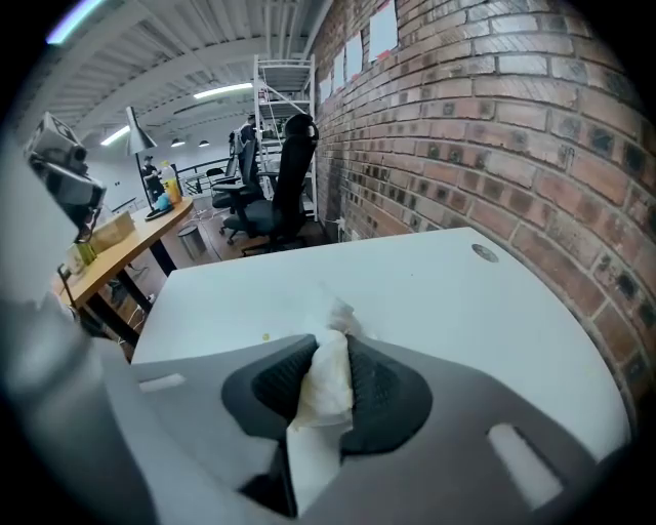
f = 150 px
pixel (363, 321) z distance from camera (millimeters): 126
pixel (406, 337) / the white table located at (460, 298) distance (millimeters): 91
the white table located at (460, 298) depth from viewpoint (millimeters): 141
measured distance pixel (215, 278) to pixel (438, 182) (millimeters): 556
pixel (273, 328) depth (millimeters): 119
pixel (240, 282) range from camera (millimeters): 158
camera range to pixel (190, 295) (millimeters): 136
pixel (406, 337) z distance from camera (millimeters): 113
